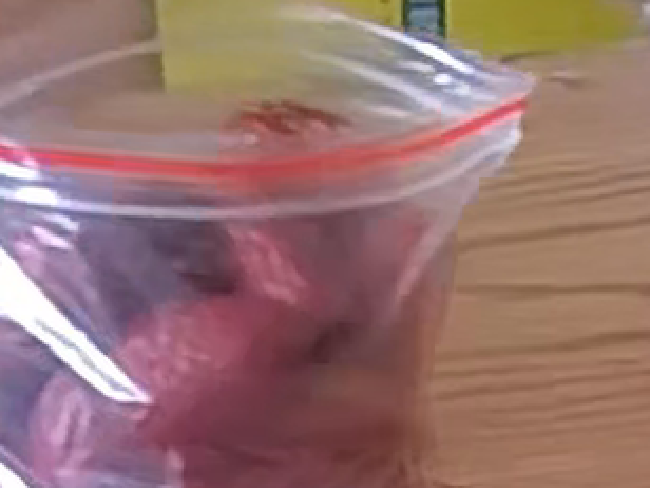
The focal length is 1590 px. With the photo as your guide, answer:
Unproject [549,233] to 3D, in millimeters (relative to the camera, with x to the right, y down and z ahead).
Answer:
(84, -4, 595)

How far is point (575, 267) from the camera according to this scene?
0.582m

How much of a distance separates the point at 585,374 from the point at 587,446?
3.5 centimetres

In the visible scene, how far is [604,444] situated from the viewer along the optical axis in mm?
509

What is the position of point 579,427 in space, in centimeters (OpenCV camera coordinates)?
(8.3, 6.0, 51.7)

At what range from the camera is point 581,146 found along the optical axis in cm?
63.7

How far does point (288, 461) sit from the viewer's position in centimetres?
26.9

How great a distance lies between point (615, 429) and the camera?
0.516 metres

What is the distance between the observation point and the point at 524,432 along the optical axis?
0.513 meters

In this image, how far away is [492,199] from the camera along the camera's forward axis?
0.609 meters

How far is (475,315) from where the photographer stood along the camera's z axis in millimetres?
555

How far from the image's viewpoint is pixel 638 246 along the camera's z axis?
0.593 meters

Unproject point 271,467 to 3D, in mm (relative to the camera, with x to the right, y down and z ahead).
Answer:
(-9, 38, 268)
